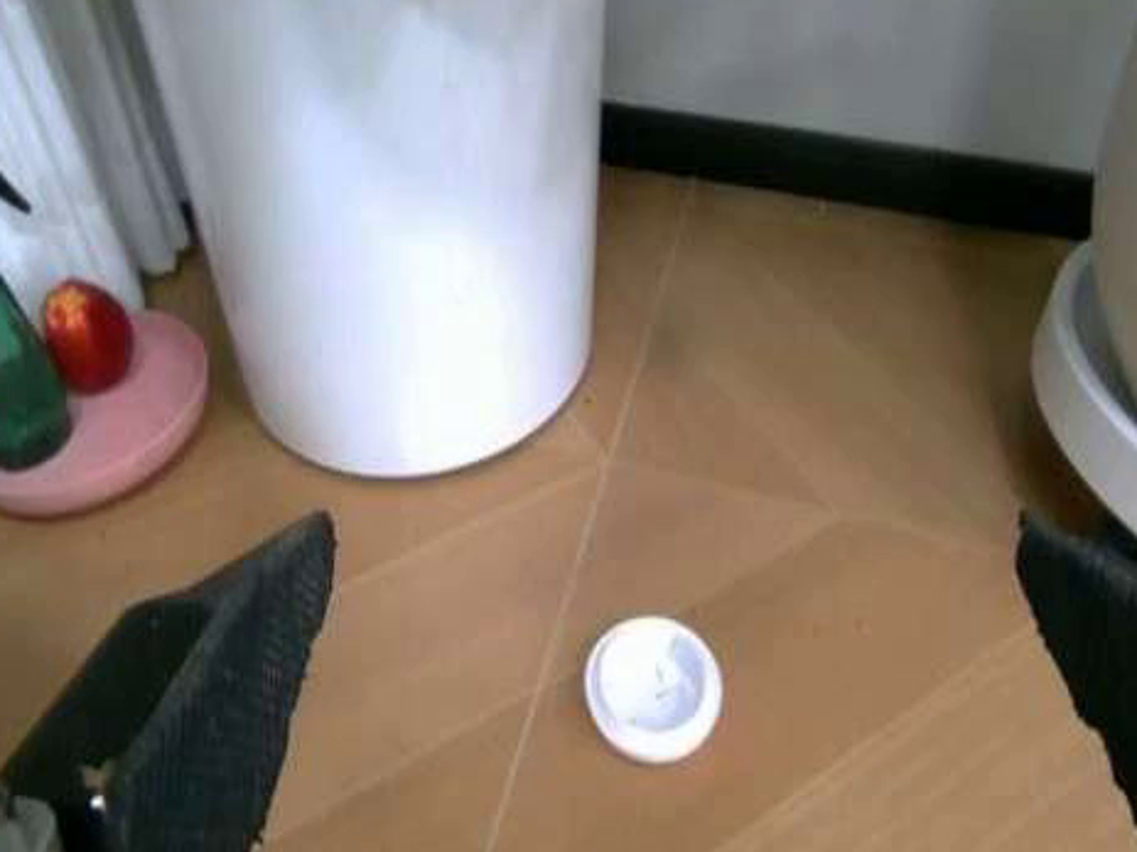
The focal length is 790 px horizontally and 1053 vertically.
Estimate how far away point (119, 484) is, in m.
0.658
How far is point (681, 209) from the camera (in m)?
0.958
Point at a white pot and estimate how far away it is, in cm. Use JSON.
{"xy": [381, 92], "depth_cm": 51.0}
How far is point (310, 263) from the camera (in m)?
0.579
